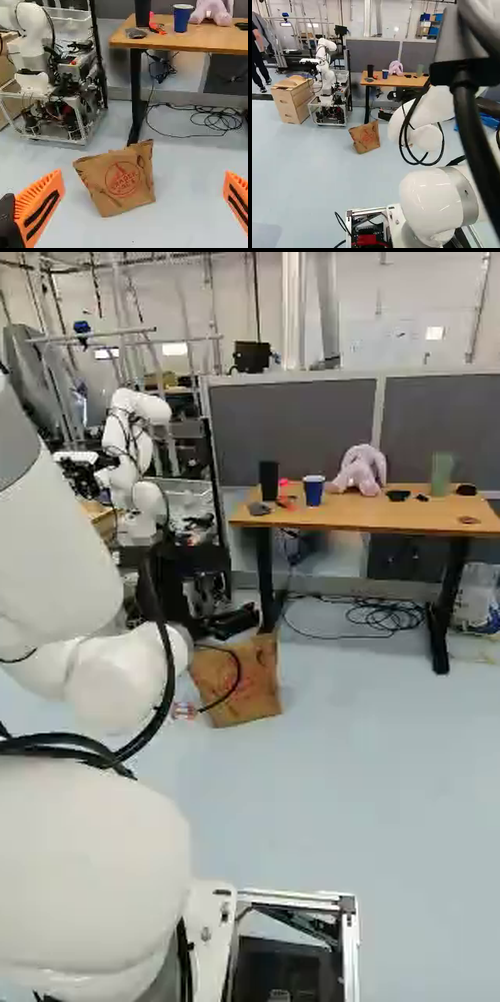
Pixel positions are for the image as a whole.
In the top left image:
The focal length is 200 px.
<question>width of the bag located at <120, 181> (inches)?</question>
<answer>approximately 12.0 in</answer>
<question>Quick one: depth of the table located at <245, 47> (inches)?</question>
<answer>approximately 34.3 in</answer>
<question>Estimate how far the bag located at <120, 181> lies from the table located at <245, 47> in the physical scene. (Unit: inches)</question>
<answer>approximately 32.4 in</answer>
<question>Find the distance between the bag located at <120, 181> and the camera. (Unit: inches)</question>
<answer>approximately 38.4 in</answer>
